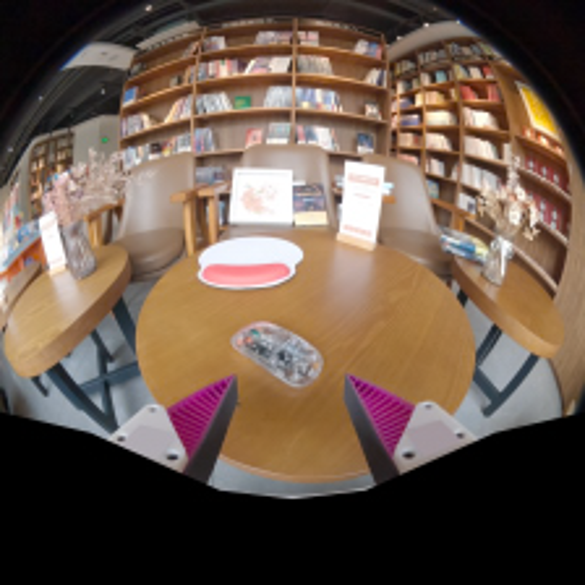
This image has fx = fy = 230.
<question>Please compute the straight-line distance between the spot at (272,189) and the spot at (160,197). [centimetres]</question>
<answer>Best guess: 62.8 cm.</answer>
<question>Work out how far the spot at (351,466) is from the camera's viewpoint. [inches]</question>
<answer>Its depth is about 6.2 in.</answer>
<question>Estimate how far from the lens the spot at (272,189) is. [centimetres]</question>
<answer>Maybe 102.0 cm.</answer>
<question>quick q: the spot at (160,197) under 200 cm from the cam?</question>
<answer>yep</answer>
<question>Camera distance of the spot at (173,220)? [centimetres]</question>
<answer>Somewhere near 107.3 cm.</answer>
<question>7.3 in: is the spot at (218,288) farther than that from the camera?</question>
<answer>yep</answer>
